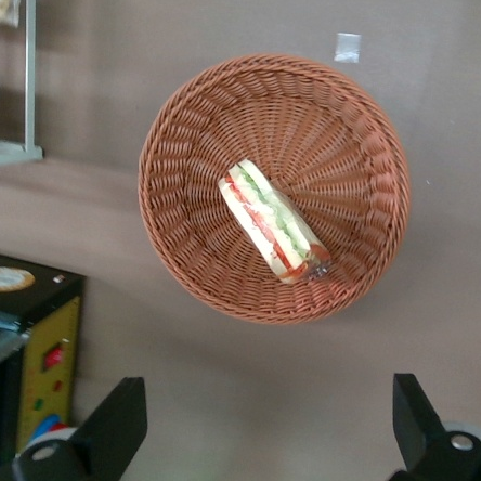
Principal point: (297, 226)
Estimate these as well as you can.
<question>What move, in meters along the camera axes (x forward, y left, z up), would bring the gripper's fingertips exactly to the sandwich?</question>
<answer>0.241, -0.003, 0.035</answer>
